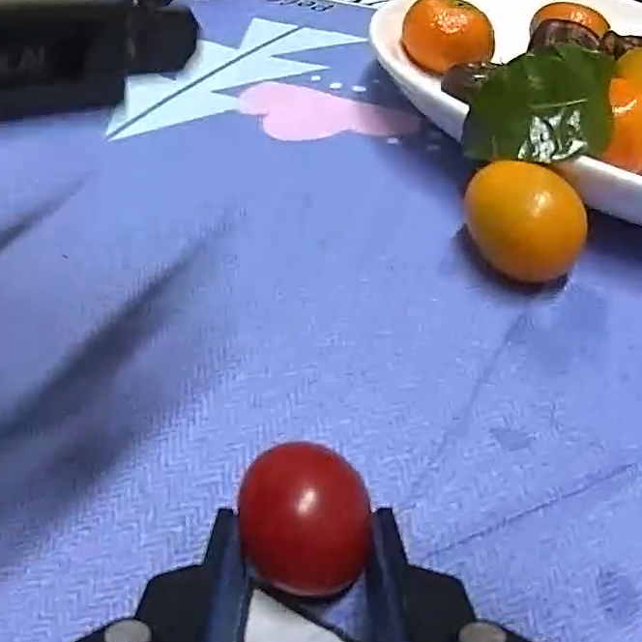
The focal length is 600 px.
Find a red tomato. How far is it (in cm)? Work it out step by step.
Location: (304, 508)
Edge pixels: (304, 442), (304, 596)
Apparent span = 596 - 442 = 154 px
Real span ≈ 3.1 cm
Distance = focal length · real span / apparent span = 600 · 3.1 / 154 = 12.1 cm
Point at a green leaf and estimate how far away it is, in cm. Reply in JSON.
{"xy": [540, 105], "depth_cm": 15.7}
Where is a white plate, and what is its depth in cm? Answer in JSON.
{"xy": [610, 189], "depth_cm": 15.8}
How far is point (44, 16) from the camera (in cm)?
6.6
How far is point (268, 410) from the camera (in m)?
0.154
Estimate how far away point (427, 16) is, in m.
0.234
